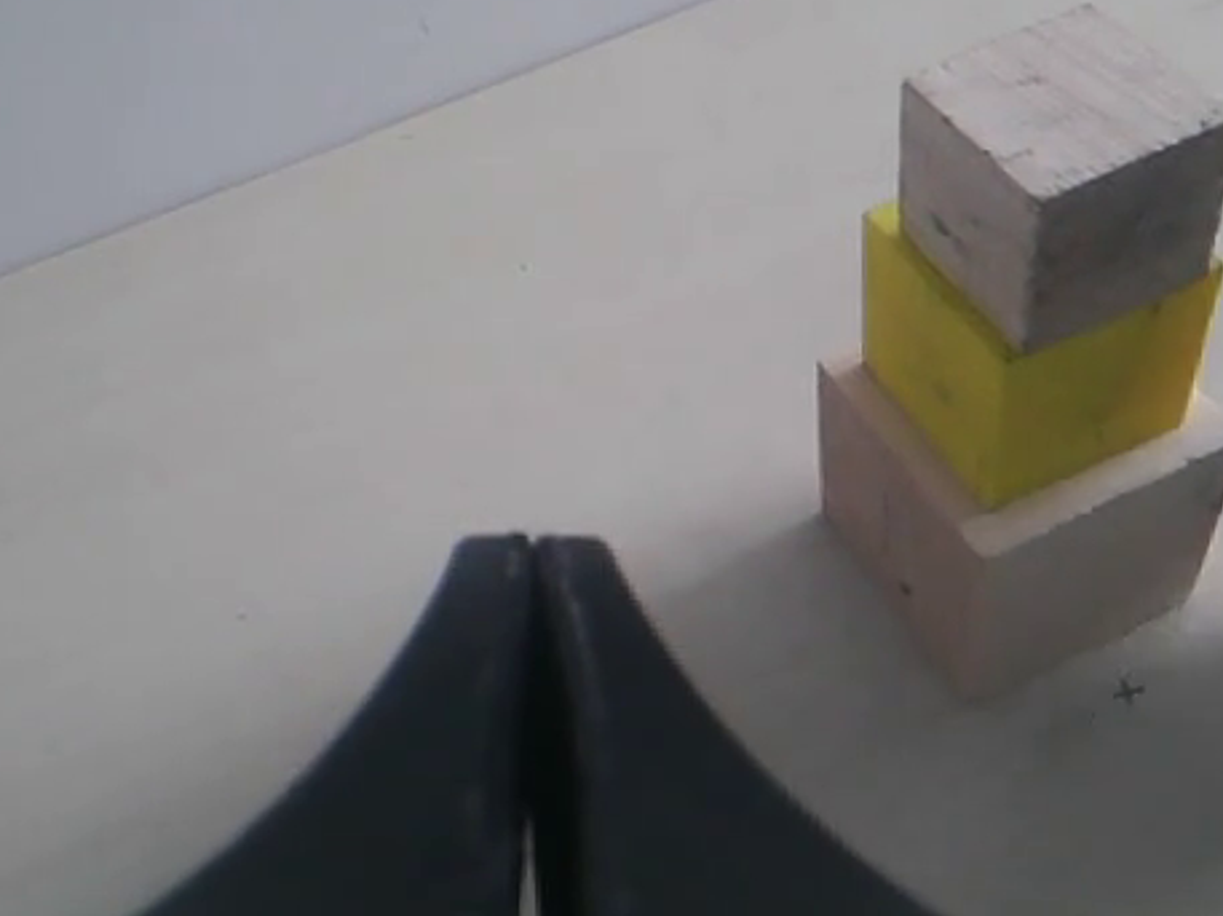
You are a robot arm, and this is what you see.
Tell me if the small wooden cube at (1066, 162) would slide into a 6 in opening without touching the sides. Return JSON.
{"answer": true}
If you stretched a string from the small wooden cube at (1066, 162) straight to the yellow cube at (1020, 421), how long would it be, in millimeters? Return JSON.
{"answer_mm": 76}
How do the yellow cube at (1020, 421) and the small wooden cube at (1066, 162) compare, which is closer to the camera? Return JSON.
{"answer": "small wooden cube"}
